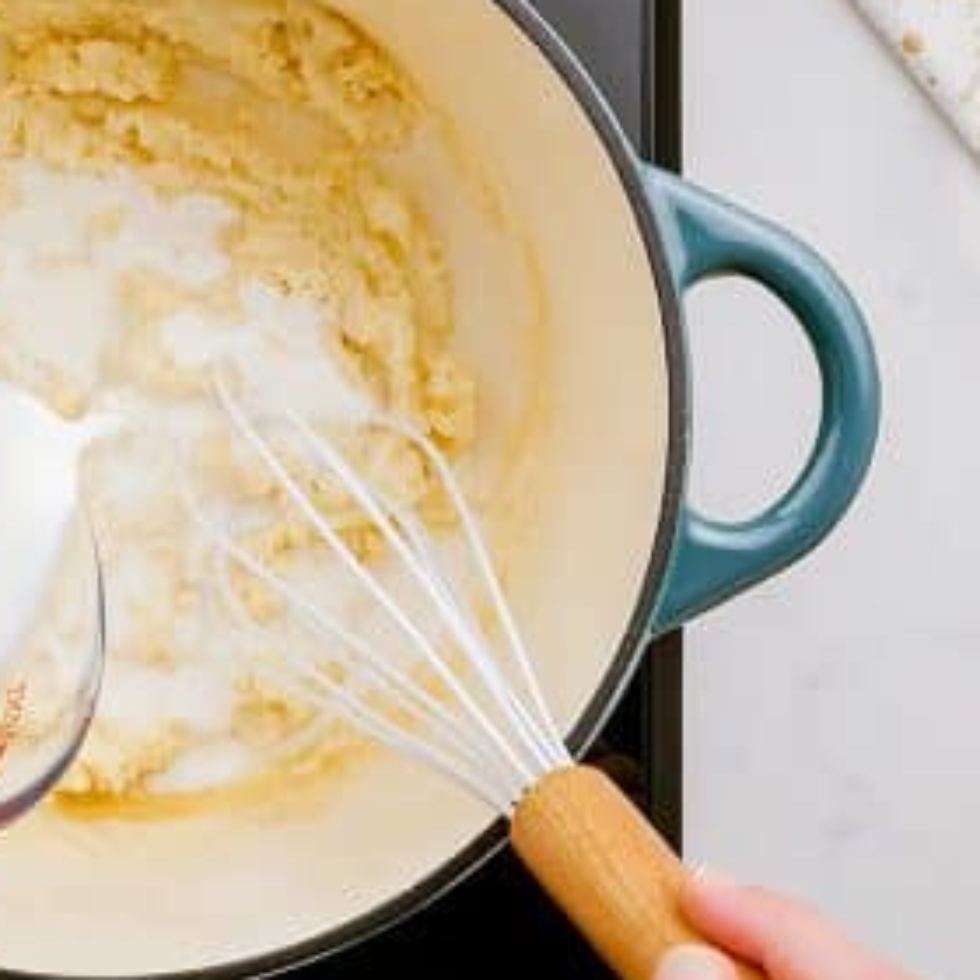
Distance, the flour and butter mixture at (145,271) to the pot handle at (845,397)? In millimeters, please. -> 177
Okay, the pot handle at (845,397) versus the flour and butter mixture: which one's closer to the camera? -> pot handle
